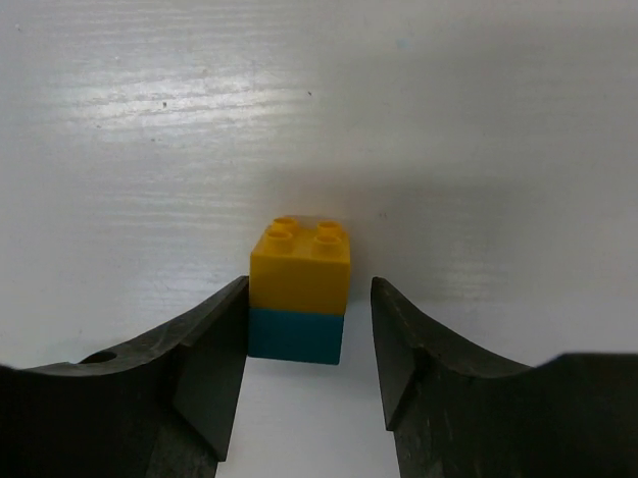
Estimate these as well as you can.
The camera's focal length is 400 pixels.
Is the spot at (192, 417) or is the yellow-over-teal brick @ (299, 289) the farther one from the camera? The yellow-over-teal brick @ (299, 289) is further.
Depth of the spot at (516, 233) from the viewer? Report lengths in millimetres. Approximately 148 millimetres.
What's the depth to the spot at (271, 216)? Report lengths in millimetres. 151 millimetres or so.
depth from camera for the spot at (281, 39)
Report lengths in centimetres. The camera is 13 centimetres from the spot at (281, 39).
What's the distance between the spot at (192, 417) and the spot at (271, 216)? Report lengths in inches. ~3 inches
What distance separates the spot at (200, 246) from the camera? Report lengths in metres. Around 0.16 metres.
